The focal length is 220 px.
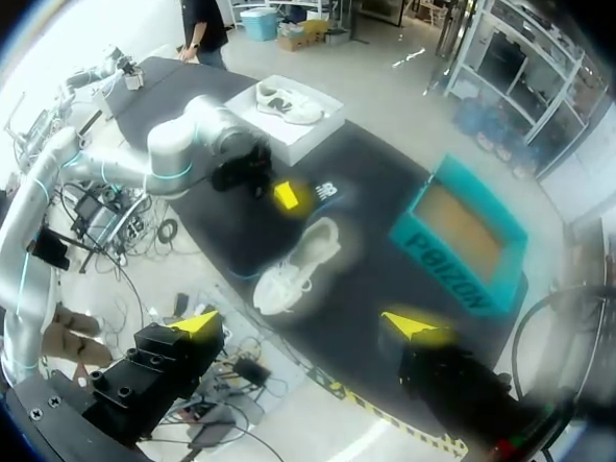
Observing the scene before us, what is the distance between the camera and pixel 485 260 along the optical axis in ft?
1.843

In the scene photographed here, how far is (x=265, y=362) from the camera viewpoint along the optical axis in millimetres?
1057

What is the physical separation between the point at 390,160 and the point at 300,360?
3.574ft

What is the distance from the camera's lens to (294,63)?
7.352 feet

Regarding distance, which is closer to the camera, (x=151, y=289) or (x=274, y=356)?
(x=274, y=356)

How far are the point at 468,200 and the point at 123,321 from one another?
2300mm

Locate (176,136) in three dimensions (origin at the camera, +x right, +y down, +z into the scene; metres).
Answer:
(-0.247, -0.181, 0.334)

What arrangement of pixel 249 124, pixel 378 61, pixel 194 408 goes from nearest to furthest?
1. pixel 249 124
2. pixel 194 408
3. pixel 378 61

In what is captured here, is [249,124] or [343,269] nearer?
[343,269]

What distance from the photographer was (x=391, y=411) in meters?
0.436

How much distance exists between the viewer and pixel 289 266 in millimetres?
485

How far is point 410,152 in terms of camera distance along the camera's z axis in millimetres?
1707

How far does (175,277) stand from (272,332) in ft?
2.657

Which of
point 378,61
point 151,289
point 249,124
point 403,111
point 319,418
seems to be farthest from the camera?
point 378,61

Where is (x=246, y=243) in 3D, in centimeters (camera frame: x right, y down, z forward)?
(-17.7, 3.5, 61.5)

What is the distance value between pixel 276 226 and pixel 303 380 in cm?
96.5

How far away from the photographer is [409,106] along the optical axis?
6.286 ft

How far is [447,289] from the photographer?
542mm

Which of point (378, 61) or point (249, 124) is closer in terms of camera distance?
point (249, 124)

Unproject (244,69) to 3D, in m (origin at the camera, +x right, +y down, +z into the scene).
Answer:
(-0.830, -2.161, 2.264)

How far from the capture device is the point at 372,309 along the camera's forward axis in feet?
1.783

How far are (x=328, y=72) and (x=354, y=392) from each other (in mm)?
2875

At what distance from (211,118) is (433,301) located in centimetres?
73.3
